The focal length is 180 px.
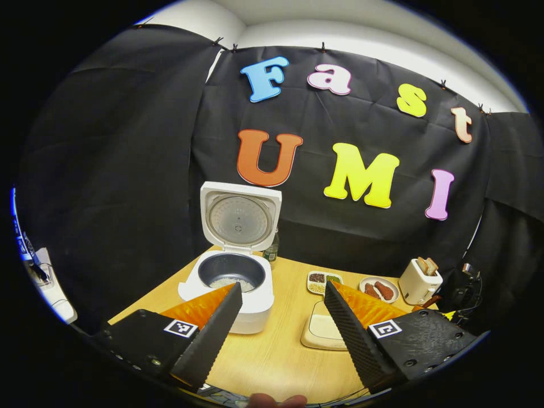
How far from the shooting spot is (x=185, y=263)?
0.90 meters

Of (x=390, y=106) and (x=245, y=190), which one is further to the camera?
(x=390, y=106)

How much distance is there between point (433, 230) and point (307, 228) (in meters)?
0.67

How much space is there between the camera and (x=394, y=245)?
720 millimetres

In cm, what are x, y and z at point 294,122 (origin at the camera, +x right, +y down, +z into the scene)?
(9.7, -42.5, 75.0)

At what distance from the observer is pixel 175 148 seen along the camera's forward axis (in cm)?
73.9

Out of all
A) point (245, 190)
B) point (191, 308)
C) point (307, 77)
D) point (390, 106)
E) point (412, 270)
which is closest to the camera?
point (191, 308)

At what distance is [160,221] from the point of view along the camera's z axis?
29.08 inches

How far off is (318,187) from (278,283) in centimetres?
48.3

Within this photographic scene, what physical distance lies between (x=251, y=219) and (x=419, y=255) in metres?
0.88

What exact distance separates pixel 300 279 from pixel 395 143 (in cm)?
79.1

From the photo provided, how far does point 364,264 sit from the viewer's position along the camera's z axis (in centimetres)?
78.4

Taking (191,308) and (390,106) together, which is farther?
(390,106)

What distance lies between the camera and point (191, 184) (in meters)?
0.88

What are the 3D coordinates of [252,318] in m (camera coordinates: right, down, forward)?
(-0.047, 0.262, 0.299)

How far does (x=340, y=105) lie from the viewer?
668 mm

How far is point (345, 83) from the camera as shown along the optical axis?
2.067ft

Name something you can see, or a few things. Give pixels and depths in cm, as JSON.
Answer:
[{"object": "rice cooker", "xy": [254, 301], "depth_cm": 33.0}]
